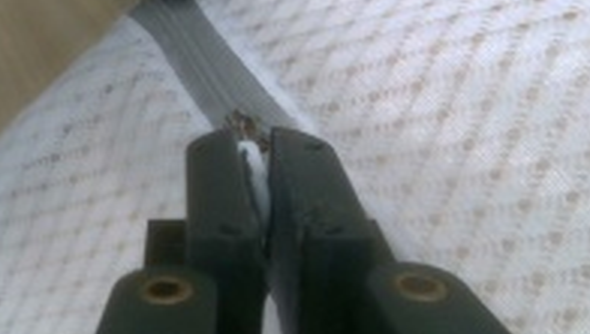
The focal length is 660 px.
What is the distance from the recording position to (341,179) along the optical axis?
0.088m

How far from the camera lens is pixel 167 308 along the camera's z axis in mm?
66

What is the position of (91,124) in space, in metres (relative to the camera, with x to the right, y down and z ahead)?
(-0.050, -0.010, 0.154)

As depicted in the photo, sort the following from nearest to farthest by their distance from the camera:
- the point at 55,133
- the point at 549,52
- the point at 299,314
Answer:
the point at 299,314 → the point at 549,52 → the point at 55,133

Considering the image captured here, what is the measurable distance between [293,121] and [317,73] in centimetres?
1.2

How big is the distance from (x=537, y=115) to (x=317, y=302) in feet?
0.238

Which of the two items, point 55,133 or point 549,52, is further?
point 55,133

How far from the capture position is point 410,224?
133mm

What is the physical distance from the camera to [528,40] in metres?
0.133

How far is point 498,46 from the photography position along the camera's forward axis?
13.4cm

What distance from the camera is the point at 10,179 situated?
0.159 meters

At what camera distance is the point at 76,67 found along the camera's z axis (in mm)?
158

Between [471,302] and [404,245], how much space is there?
2.43 inches

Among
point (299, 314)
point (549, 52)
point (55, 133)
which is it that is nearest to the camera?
point (299, 314)

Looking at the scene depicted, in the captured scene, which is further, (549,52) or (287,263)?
(549,52)

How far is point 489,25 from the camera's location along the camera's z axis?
0.445ft

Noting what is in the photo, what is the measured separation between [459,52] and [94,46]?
0.085 m

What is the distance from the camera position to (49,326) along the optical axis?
149 millimetres

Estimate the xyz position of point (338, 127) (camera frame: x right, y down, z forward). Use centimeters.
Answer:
(0.9, -0.8, 14.0)

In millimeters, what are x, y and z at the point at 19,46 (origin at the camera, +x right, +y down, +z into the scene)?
(-75, -33, 169)

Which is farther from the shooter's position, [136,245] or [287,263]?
[136,245]

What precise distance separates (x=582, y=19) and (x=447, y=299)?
8.2 cm

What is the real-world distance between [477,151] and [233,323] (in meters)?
0.071
